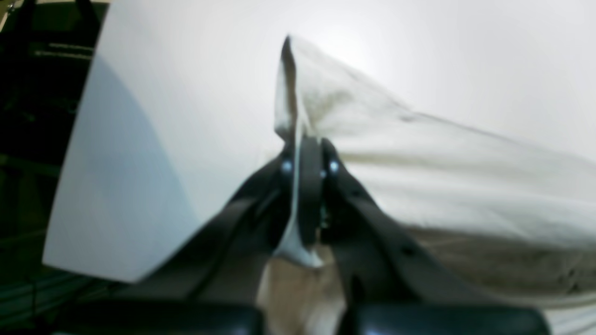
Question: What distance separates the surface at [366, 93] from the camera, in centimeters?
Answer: 20.1 cm.

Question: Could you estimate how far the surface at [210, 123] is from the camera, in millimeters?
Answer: 224 mm.

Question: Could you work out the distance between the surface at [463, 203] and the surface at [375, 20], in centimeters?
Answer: 17.3 cm.

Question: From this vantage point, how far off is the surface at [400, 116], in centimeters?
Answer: 20.3 cm.

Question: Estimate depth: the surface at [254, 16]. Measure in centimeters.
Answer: 23.6 cm.

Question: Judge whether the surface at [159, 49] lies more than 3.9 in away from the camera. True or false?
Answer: True.

